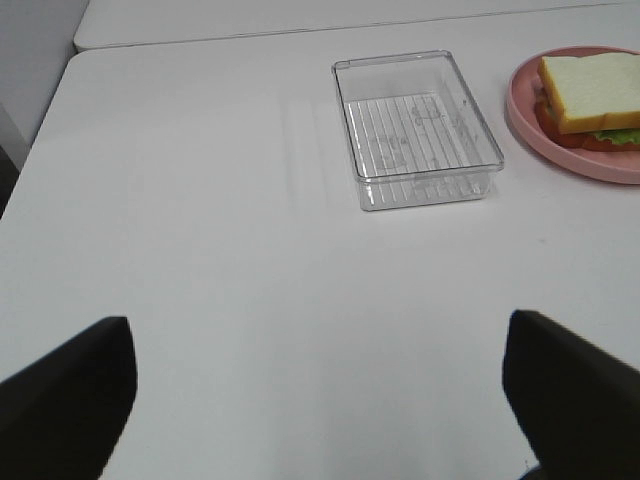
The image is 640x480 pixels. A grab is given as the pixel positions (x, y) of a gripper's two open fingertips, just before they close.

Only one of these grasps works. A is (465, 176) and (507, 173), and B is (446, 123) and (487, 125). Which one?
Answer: B

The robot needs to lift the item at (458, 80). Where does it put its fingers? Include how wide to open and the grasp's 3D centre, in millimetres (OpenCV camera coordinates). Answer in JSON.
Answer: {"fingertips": [[327, 133], [359, 134]], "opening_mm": 34, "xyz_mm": [27, -89, 521]}

